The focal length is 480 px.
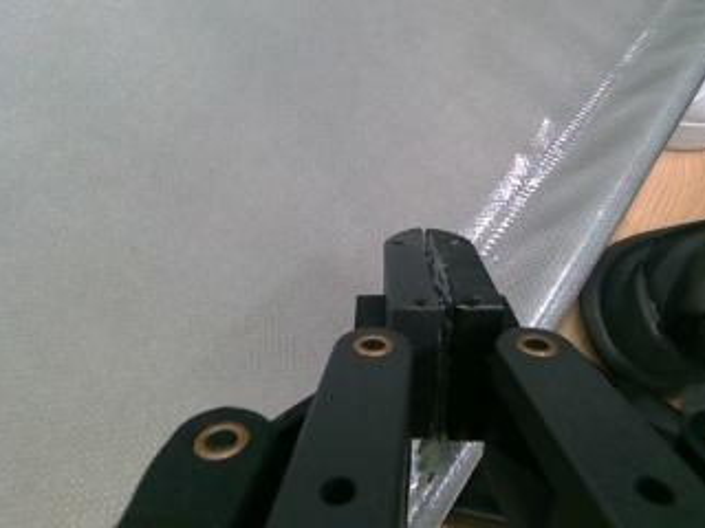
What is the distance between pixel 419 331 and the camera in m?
0.08

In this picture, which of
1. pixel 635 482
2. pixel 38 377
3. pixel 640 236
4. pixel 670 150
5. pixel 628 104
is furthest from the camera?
pixel 670 150

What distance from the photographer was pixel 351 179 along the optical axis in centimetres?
13.0

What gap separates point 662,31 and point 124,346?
0.685ft

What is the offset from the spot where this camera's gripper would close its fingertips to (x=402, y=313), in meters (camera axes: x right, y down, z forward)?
(-0.008, 0.006, -0.033)

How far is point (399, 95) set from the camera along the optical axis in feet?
0.49

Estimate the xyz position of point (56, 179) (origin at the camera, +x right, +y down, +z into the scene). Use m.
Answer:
(-0.074, -0.021, 0.123)

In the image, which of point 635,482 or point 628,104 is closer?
point 635,482

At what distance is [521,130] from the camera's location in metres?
0.14

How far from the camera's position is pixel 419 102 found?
14.7 cm

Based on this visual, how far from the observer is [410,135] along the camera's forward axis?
0.460 ft

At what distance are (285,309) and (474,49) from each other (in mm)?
114

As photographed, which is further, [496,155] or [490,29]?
[490,29]

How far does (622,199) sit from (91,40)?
0.528ft

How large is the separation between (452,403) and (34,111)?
132 mm

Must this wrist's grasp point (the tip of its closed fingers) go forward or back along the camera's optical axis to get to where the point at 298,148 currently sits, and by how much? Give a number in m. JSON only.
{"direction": "forward", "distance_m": 0.024}

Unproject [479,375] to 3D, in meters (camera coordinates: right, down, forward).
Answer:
(0.021, 0.019, 0.079)

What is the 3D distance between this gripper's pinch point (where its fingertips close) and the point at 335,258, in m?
0.02

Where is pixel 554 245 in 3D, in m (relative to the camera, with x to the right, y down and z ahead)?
(0.050, -0.005, 0.117)

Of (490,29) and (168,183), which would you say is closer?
(168,183)

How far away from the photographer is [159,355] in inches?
4.10

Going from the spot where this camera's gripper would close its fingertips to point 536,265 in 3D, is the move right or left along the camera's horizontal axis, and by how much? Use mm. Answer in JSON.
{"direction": "right", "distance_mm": 28}

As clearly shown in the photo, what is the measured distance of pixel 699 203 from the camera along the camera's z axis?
0.39 m

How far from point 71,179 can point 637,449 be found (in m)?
0.13

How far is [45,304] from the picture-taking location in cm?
10.7

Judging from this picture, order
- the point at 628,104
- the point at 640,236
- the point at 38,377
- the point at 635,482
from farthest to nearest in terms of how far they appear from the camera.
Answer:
1. the point at 640,236
2. the point at 628,104
3. the point at 38,377
4. the point at 635,482

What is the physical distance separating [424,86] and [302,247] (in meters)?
0.07
